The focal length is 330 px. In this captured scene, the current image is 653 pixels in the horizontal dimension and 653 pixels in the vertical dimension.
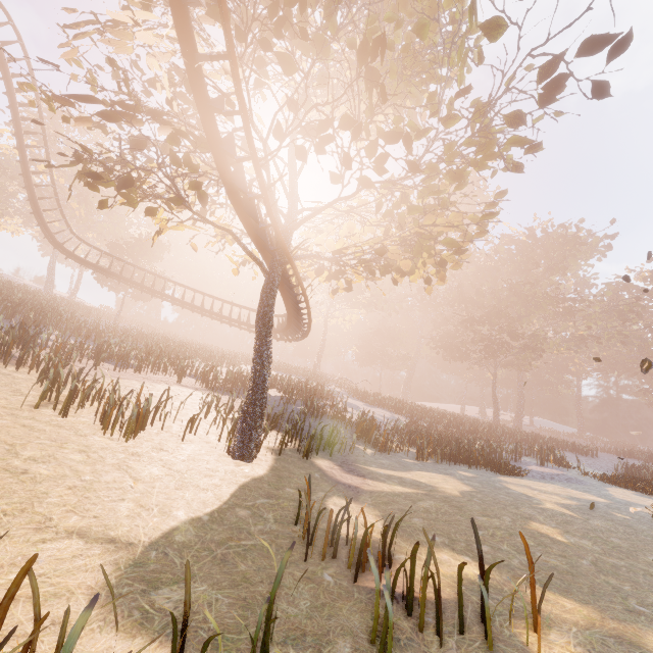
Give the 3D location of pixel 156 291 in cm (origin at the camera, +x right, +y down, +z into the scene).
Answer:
(-1473, -305, 2831)

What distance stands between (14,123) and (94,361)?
2212cm

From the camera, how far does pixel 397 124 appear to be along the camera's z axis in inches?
364

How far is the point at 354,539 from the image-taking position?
5.39 metres

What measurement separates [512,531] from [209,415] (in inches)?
412

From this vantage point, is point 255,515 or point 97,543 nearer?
point 97,543

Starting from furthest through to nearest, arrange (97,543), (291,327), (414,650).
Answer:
(291,327), (97,543), (414,650)

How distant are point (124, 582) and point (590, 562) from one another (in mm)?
8411

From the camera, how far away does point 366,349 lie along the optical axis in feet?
177

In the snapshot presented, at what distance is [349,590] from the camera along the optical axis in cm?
470

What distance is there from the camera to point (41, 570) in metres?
3.95

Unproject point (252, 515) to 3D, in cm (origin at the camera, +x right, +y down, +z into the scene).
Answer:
(-148, 379, 654)

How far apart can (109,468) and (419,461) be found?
520 inches

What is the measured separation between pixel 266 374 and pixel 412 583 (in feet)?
22.8

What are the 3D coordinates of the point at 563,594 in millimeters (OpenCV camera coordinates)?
(3866, 4364, 5320)

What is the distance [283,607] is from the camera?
4109mm

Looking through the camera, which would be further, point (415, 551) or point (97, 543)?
point (97, 543)

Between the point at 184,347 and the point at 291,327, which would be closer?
the point at 291,327

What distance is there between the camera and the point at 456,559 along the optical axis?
612cm

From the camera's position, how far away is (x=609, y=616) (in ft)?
15.8

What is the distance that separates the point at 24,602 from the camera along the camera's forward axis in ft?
11.3

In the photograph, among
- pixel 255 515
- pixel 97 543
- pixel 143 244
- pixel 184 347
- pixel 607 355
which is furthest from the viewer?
pixel 607 355

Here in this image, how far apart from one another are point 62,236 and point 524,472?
5766 centimetres
